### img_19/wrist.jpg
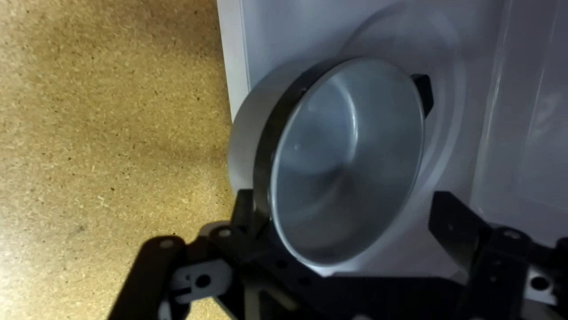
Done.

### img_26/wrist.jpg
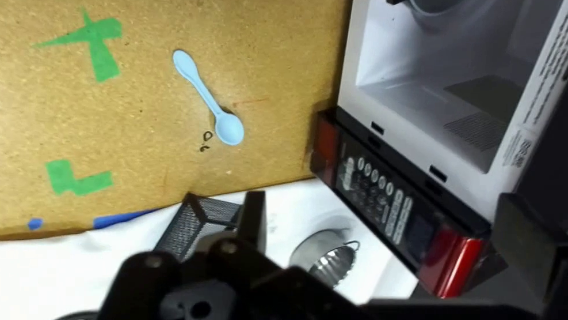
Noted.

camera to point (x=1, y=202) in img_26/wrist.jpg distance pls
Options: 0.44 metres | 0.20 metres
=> 0.44 metres
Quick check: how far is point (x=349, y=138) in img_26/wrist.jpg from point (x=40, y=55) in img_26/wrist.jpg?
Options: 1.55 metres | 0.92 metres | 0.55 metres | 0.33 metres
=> 0.33 metres
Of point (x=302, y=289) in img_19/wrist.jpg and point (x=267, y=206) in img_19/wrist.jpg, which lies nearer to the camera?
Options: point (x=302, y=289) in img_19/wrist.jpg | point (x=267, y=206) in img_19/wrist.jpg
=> point (x=302, y=289) in img_19/wrist.jpg
